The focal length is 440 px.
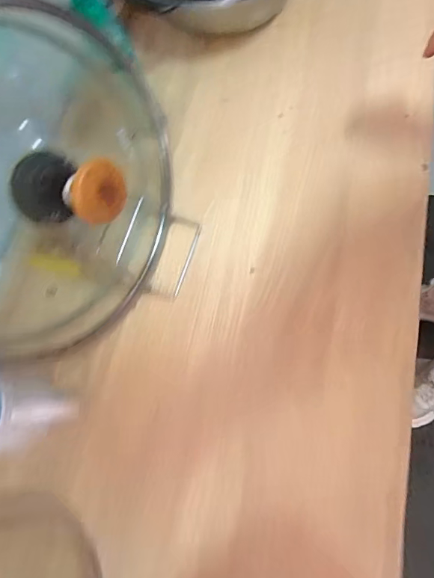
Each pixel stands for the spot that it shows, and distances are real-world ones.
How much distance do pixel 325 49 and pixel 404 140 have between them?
7.53 inches

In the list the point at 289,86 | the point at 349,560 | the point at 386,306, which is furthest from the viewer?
the point at 289,86

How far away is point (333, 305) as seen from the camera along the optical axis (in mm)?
538

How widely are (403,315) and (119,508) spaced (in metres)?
0.37

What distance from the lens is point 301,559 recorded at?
1.527ft

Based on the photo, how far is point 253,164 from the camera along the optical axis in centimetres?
56.8

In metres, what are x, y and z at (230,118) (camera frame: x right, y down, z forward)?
(0.021, -0.243, 0.589)

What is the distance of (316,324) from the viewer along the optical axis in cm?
53.7

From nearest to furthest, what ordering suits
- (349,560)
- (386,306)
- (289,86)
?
(349,560) < (386,306) < (289,86)

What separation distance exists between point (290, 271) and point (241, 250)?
0.07 m

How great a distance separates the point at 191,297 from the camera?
54.4 cm

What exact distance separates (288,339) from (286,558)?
0.698ft

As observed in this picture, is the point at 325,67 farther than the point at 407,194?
Yes

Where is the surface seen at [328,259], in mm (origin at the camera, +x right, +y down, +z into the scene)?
(144, -43, 546)

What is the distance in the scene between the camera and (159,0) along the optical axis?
0.52 metres

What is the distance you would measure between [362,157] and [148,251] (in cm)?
30.4

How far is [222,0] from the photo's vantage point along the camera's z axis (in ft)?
1.67

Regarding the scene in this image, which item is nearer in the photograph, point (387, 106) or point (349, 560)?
point (349, 560)

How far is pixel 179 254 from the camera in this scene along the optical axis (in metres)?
0.55

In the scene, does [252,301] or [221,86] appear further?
[221,86]

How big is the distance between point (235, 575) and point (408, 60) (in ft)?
2.16

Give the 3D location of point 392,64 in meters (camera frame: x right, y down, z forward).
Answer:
(0.256, -0.330, 0.572)

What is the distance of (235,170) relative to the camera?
0.57 metres
